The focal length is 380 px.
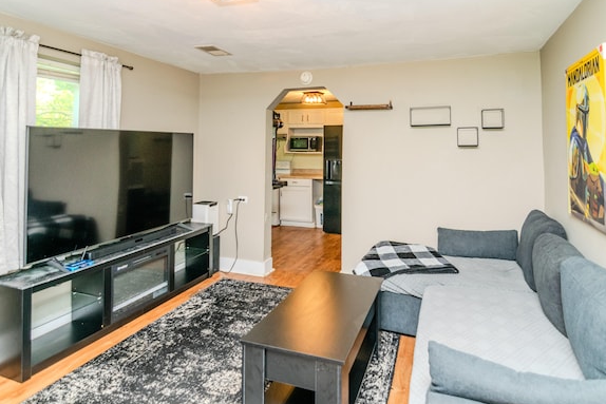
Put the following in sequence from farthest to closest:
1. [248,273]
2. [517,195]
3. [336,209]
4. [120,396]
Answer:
1. [336,209]
2. [248,273]
3. [517,195]
4. [120,396]

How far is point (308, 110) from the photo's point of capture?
7.62 m

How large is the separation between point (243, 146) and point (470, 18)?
280 cm

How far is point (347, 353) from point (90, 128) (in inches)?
107

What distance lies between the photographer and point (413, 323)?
296 centimetres

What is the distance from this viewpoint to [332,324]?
6.51 feet

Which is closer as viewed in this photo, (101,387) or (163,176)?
(101,387)

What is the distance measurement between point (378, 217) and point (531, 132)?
1674 mm

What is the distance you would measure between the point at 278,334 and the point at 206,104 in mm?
3606

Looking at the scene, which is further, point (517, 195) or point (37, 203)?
point (517, 195)

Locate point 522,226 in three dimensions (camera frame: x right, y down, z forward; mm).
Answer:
(2077, 228, 3612)

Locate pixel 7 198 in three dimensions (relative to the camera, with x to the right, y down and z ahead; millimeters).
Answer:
(-2058, -23, 2574)

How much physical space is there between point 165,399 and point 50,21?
9.22ft

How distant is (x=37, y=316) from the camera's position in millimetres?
2725

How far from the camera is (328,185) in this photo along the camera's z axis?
270 inches

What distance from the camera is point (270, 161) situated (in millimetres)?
4701

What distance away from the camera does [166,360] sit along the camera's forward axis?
2568 mm

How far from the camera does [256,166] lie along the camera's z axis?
4.58 m

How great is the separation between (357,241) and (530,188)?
5.83 ft

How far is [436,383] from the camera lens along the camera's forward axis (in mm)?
1327

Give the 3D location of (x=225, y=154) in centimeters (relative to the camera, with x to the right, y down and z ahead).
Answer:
(-98, -60, 470)

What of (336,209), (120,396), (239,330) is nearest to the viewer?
(120,396)

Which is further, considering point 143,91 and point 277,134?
point 277,134
